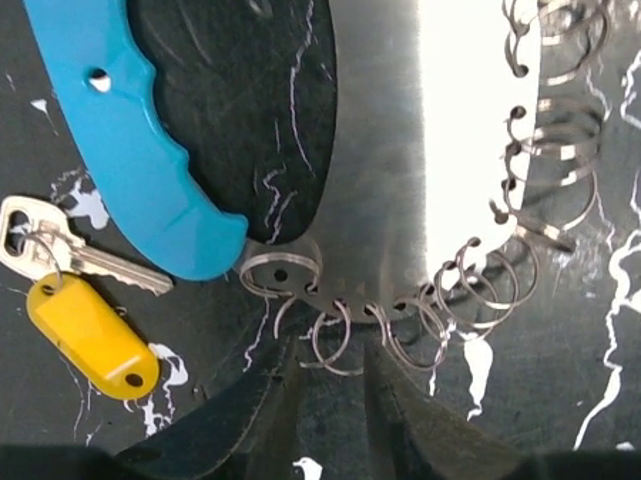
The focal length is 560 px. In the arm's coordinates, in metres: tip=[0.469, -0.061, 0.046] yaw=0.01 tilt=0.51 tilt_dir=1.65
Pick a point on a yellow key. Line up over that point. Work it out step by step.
Yellow key: at (67, 309)
Going straight down, the gripper lands at: (333, 316)
Offset right in the image ~ -0.081 m
Offset up in the image ~ 0.002 m
Image right, in the arm's axes = (cos(yaw), sin(yaw)) = (cos(0.01), sin(0.01)) = (1.000, 0.010)
Image up, in the arm's axes = (-sin(yaw), cos(yaw)) = (-0.010, 1.000)
Move = offset right * image right + offset up * image up = -0.081 * (1.000, 0.010) + 0.002 * (-0.010, 1.000) = (-0.081, 0.001) m
New position = tip + move = (0.469, -0.061) + (-0.081, 0.001) = (0.388, -0.060) m
Distance to move = sqrt((-0.081)**2 + 0.001**2) = 0.081 m
Lined up to begin with (within 0.02 m)? 0.081 >= 0.02, so no
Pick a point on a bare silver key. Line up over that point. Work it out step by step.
Bare silver key: at (54, 245)
Going straight down, the gripper lands at: (333, 316)
Offset right in the image ~ -0.083 m
Offset up in the image ~ 0.022 m
Image right, in the arm's axes = (cos(yaw), sin(yaw)) = (cos(0.01), sin(0.01)) = (1.000, 0.010)
Image up, in the arm's axes = (-sin(yaw), cos(yaw)) = (-0.010, 1.000)
Move = offset right * image right + offset up * image up = -0.083 * (1.000, 0.010) + 0.022 * (-0.010, 1.000) = (-0.083, 0.021) m
New position = tip + move = (0.469, -0.061) + (-0.083, 0.021) = (0.386, -0.040) m
Distance to move = sqrt((-0.083)**2 + 0.021**2) = 0.086 m
Lined up to begin with (within 0.02 m)? 0.086 >= 0.02, so no
